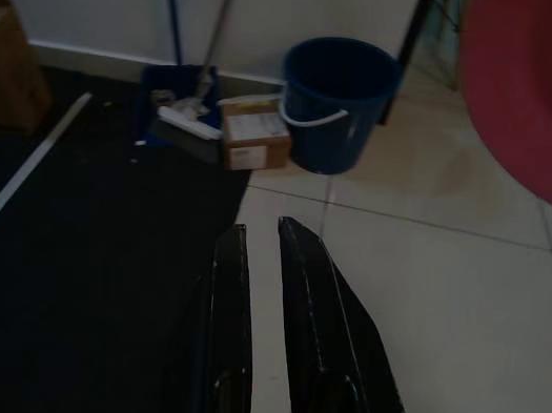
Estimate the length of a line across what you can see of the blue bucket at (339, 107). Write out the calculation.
Real size ≈ 25.0 cm
Opposite edges: (285, 77), (373, 126)
Apparent size = √((373 − 285)² + (126 − 77)²) = 101 px
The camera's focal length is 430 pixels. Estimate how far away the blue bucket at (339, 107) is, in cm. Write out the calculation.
Depth = focal length × real size ÷ apparent size = 430 × 25.0 ÷ 101 = 106.4 cm
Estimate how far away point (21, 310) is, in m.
0.931
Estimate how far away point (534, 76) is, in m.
0.276
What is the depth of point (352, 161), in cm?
116.9
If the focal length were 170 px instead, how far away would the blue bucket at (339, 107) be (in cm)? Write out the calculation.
Depth = focal length × real size ÷ apparent size = 170 × 25.0 ÷ 101 = 42.1 cm
